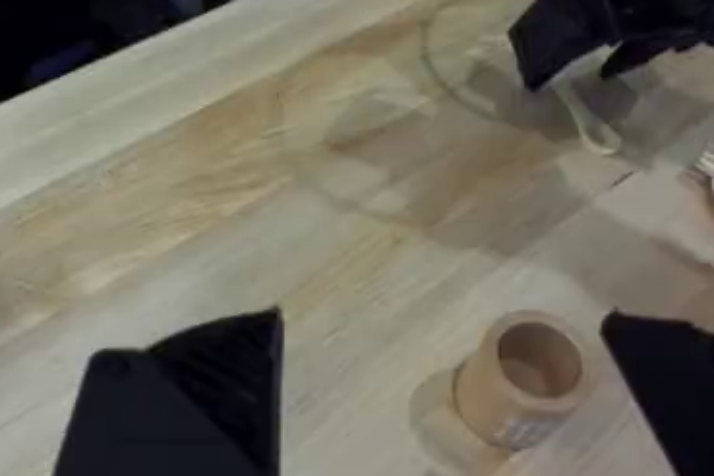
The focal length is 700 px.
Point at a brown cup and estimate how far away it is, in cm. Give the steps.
Location: (496, 393)
Endpoints: (472, 430), (571, 331)
Apparent size = √((571 - 472)² + (430 - 331)²) = 140 px
True size ≈ 7.6 cm
Depth = focal length · true size / apparent size = 700 · 7.6 / 140 = 38.0 cm
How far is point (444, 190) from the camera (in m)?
0.49
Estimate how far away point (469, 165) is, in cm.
50.4
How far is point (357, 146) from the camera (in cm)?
50.9
